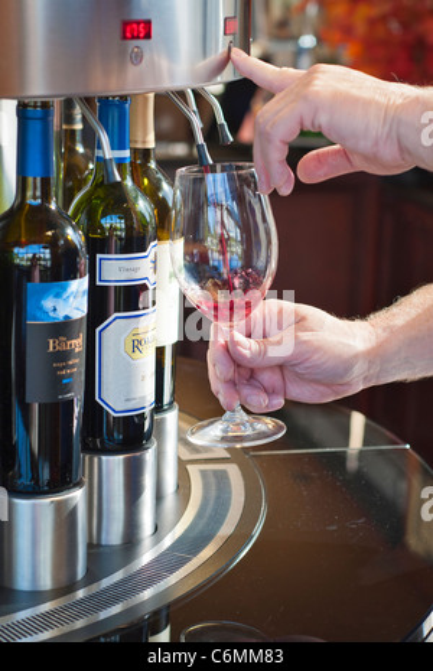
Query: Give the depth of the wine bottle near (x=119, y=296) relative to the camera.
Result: 1.31 meters
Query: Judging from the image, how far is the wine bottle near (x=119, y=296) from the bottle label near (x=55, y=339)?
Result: 0.09 meters
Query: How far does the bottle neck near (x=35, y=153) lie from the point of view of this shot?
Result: 1.23 meters
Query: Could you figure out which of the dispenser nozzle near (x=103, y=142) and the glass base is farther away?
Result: the glass base
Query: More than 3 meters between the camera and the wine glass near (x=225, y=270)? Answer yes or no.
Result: no
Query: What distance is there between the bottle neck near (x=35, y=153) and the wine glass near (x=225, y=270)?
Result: 0.18 meters
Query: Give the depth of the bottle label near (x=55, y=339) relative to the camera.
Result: 1.23 meters
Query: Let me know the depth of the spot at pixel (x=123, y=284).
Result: 1.31 meters
